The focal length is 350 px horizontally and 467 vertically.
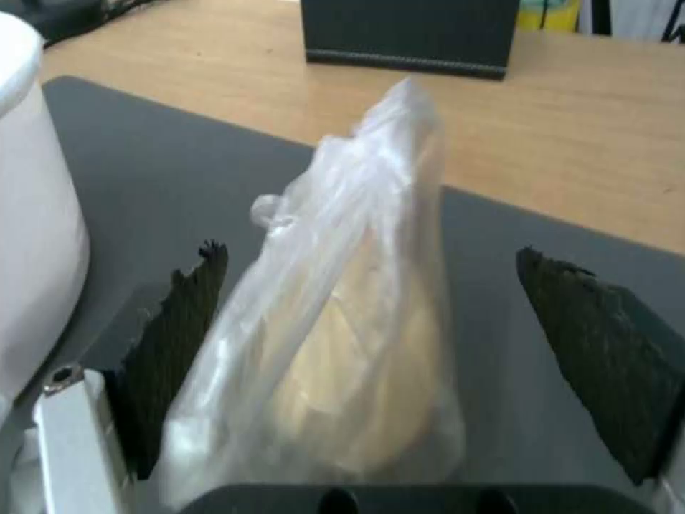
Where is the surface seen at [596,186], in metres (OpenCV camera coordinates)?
(0.168, -0.035, 0.228)

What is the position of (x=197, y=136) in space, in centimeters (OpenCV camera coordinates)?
(-12.3, -7.7, 29.4)

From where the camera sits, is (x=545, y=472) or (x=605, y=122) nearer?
(x=545, y=472)

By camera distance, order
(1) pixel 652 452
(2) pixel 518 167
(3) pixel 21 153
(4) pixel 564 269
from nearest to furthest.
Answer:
1. (1) pixel 652 452
2. (4) pixel 564 269
3. (3) pixel 21 153
4. (2) pixel 518 167

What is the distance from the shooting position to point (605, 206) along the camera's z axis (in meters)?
0.217

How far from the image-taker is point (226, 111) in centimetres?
32.6

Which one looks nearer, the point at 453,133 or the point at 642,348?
the point at 642,348

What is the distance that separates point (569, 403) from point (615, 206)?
124 millimetres

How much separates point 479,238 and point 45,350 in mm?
237

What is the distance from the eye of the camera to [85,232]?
0.702 ft

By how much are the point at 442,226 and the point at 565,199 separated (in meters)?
0.086

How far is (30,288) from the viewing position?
0.536 ft

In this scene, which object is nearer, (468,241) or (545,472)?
(545,472)

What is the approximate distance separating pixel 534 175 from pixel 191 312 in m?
0.231

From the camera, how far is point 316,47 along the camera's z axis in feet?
1.194

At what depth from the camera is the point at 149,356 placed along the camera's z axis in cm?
8.1

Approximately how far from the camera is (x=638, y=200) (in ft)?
0.713

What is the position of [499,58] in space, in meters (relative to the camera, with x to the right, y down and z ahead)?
(0.144, -0.137, 0.315)

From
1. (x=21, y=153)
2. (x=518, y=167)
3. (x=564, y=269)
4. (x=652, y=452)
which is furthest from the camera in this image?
(x=518, y=167)

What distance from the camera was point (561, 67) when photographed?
1.071 feet

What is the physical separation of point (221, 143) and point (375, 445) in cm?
22.5

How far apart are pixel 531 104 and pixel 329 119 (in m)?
0.173

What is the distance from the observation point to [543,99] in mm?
295
